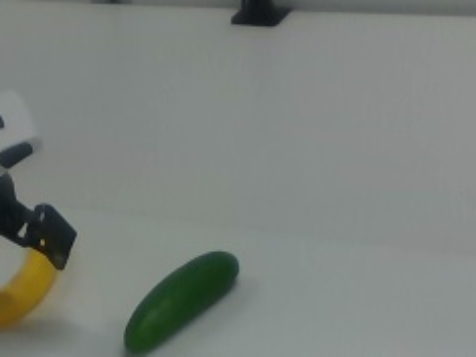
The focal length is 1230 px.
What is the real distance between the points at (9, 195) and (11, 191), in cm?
0.5
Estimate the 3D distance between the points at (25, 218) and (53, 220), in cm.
2.7
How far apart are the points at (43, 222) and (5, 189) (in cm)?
4.7
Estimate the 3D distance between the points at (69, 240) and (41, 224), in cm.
4.9
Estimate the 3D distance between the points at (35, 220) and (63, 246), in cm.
4.9
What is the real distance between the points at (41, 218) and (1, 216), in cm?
3.8
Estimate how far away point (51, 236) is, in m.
1.16
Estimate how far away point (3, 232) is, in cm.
117.4
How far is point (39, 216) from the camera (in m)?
1.15
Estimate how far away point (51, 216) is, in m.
1.15
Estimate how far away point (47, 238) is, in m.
1.16
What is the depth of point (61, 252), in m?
1.18
